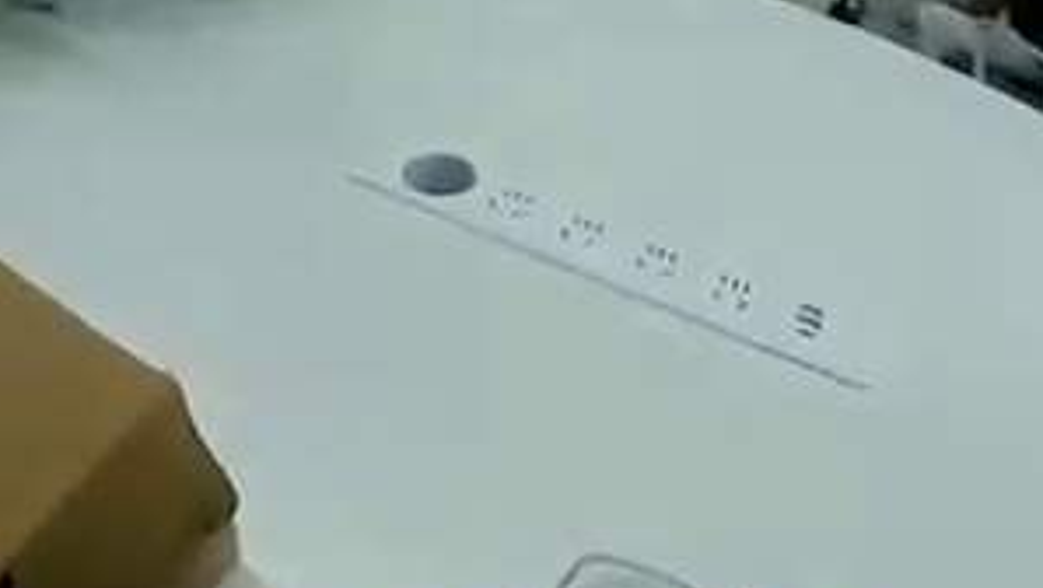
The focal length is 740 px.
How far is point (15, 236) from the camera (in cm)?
28.6
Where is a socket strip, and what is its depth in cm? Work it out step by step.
Position in the image: (649, 267)
Edge pixels: (416, 167), (860, 347)
Size in pixels = √((860 - 416)² + (347 - 167)²) = 479 px
Physical size ≈ 25.7 cm
Distance = focal length × physical size / size in pixels = 740 × 25.7 / 479 = 39.7 cm
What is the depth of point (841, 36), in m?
0.756
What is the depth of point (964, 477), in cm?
30.8
